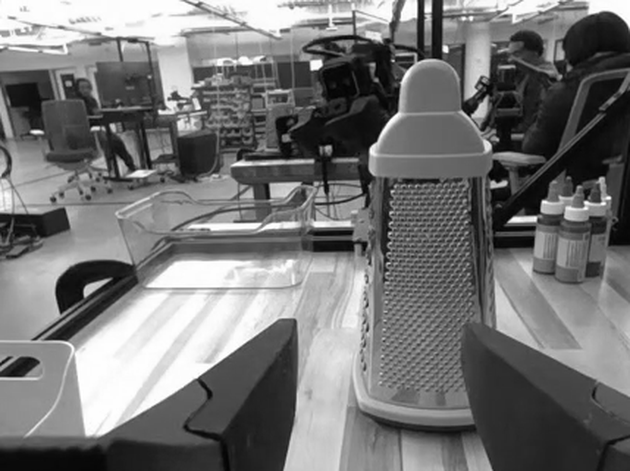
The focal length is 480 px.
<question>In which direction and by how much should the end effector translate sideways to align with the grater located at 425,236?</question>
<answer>Approximately 4.6 centimetres right.</answer>
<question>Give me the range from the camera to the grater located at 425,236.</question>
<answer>It's 31.9 centimetres away.</answer>
